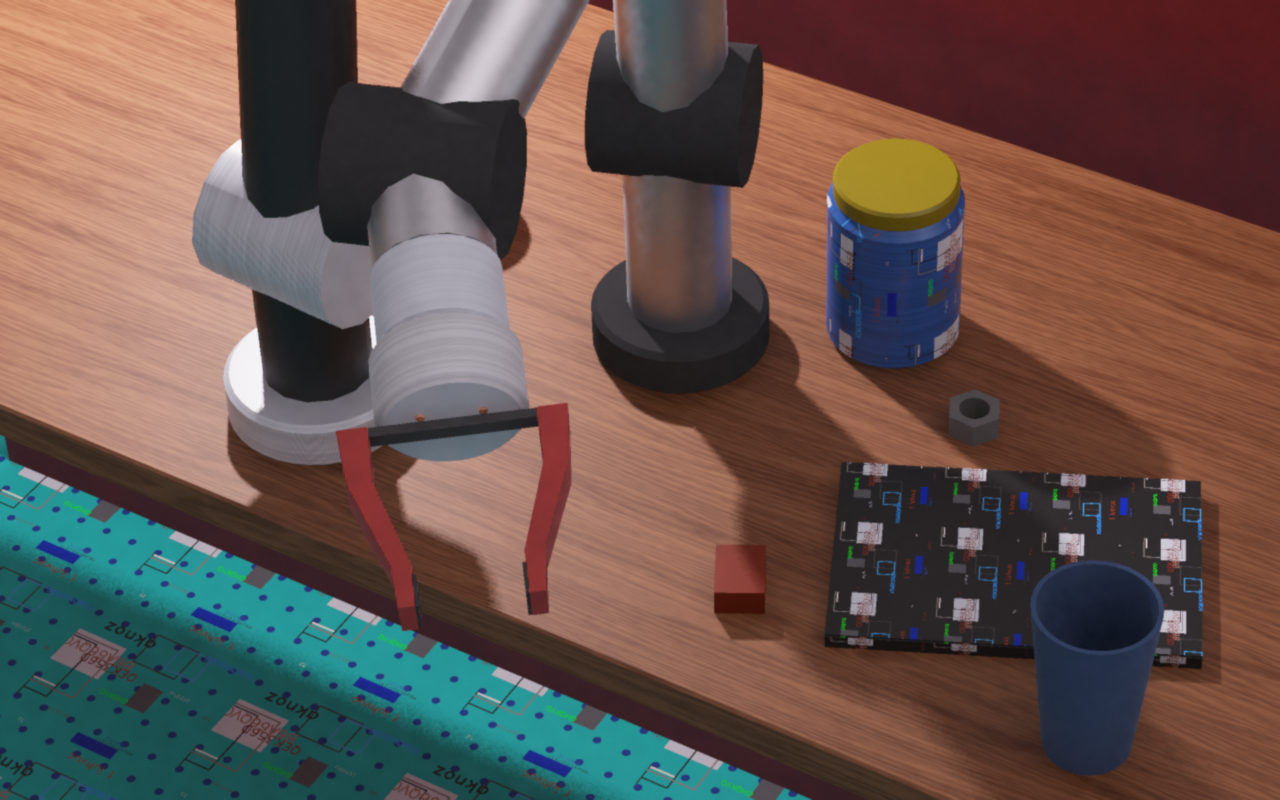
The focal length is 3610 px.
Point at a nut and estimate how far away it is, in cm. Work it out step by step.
Pixel: (976, 409)
Edges: (949, 416), (998, 418)
Span in the image = √((998 − 949)² + (418 − 416)²) = 49 px
Physical span ≈ 3.1 cm
Distance from the camera = focal length × physical span / span in the image = 3610 × 3.1 / 49 = 228.4 cm
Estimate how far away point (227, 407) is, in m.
2.372
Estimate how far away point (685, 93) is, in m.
2.239
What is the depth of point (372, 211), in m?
1.997
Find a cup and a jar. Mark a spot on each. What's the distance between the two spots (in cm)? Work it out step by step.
Cup: at (1093, 661), depth ≈ 204.0 cm
Jar: at (894, 253), depth ≈ 231.9 cm
Offset in the image plane ≈ 25.9 cm
Depth offset = 231.9 − 204.0 = 27.9 cm
Distance = √(offset in the image plane² + depth offset²) = √(25.9² + 27.9²) = 38.1 cm
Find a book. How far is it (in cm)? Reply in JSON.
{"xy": [993, 550], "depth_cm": 224.7}
